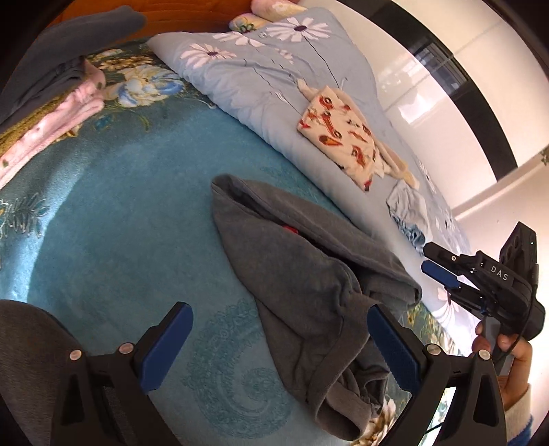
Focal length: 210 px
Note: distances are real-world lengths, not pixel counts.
- distance from point column 290, row 351 to point column 131, row 341: 0.190 m
- closer one (point column 255, row 145, point column 229, row 403): Point column 229, row 403
- point column 290, row 351 distance from viewpoint: 0.242 m
- farther object (point column 216, row 266 | point column 131, row 341): Point column 216, row 266
- distance camera to point column 176, row 265: 0.228 m
